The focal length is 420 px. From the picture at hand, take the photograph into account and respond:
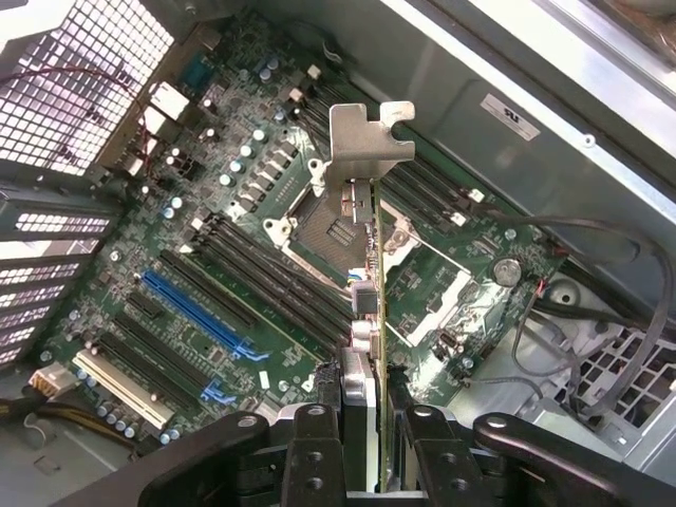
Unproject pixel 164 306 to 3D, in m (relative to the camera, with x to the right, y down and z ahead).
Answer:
(-0.134, 0.037, 0.321)

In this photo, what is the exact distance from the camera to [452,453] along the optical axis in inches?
3.41

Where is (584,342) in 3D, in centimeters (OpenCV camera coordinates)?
(19.6, 6.6, 32.5)

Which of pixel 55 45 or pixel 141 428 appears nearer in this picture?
pixel 55 45

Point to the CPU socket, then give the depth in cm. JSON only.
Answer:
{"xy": [318, 217], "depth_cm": 30.9}

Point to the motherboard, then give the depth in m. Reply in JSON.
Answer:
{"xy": [244, 190], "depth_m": 0.312}

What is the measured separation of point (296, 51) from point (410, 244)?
165mm

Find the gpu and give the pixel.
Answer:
[367,277]

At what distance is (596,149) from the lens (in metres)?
0.16

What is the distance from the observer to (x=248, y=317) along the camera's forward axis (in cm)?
31.2

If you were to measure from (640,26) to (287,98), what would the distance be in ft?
0.91

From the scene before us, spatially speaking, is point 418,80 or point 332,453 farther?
point 418,80

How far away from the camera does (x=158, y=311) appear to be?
1.041 ft

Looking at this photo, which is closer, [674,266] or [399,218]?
[674,266]

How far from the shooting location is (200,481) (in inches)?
3.47

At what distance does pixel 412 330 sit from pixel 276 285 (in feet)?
0.35

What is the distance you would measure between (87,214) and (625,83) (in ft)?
1.33

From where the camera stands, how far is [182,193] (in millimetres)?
315

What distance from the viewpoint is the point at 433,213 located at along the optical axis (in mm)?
304

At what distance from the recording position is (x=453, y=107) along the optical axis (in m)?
0.23
